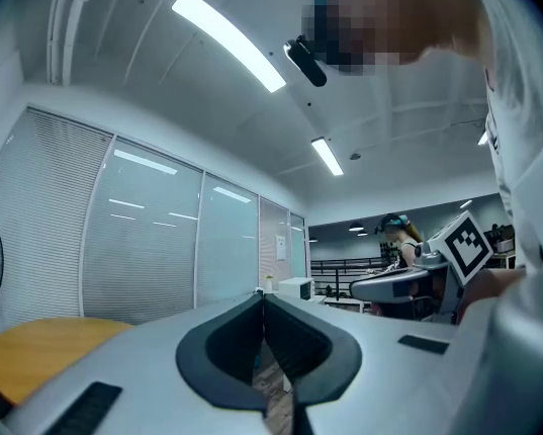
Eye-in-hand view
point 360,121 z distance from camera: 253 cm
point 343,132 depth (from camera): 283 cm
depth to point 154,196: 126 cm
camera depth of point 132,280: 98 cm
point 238,239 z distance from camera: 208 cm
straight-line distance point 123,247 to point 360,121: 399 cm
proximity winner point 243,153 vs point 123,247: point 123,247
line length point 238,239 to point 243,153: 144 cm
